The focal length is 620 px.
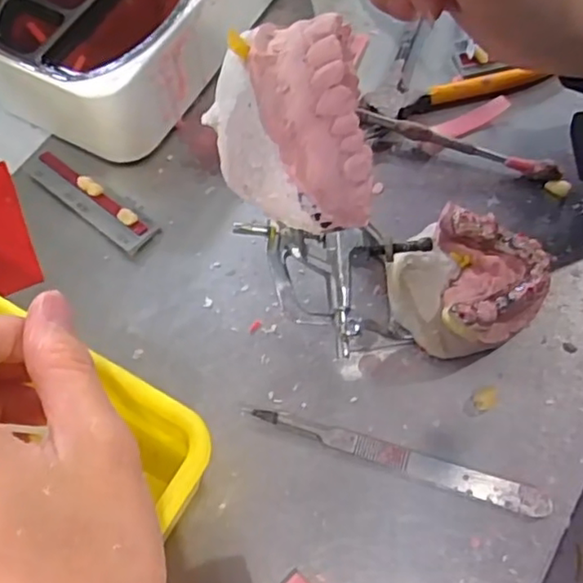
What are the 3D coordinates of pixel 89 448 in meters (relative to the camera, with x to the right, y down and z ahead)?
(-0.055, 0.043, 0.170)

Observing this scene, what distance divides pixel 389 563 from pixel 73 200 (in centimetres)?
23.3

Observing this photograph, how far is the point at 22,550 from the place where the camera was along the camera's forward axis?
0.143 metres

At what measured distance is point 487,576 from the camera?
25.5 cm

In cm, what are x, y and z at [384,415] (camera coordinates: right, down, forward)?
(4.1, 5.5, 27.7)

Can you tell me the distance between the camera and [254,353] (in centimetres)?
29.0

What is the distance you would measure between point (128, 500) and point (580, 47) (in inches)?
9.51

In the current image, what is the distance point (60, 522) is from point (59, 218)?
207 millimetres

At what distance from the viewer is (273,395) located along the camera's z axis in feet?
0.924

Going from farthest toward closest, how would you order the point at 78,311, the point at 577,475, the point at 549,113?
the point at 549,113, the point at 78,311, the point at 577,475

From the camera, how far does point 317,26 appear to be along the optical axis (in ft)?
0.515

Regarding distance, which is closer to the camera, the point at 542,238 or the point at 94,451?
the point at 94,451

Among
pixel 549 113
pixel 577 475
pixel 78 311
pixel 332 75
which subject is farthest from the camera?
pixel 549 113

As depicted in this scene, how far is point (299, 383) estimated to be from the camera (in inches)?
11.19

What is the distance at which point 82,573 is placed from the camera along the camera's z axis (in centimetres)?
14.8

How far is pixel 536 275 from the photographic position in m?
0.273

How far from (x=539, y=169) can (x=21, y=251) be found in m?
0.273

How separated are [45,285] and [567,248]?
0.870ft

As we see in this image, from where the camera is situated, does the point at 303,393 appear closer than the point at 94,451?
No

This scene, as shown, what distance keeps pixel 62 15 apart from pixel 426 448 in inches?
11.01

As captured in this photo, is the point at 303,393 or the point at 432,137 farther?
the point at 432,137

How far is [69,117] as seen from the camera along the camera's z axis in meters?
0.317

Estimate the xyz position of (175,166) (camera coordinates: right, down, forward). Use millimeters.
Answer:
(-63, -68, 339)
